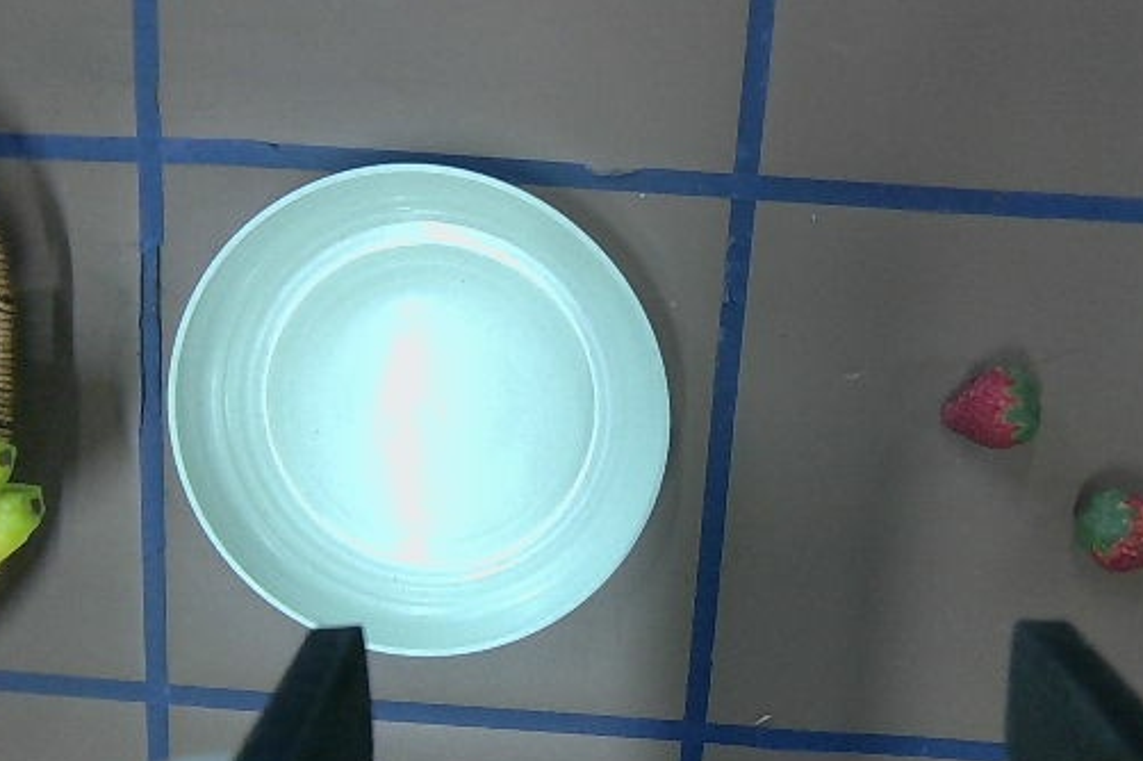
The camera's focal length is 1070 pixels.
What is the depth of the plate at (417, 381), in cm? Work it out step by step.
True span ≈ 19.8 cm
Edge pixels: (180, 326), (656, 490)
Span in the image = √((656 − 180)² + (490 − 326)²) = 503 px
Depth = focal length × true span ÷ span in the image = 1070 × 19.8 ÷ 503 = 42.1 cm
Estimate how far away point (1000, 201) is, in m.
0.423
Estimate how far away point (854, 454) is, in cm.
44.5
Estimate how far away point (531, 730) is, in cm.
47.3
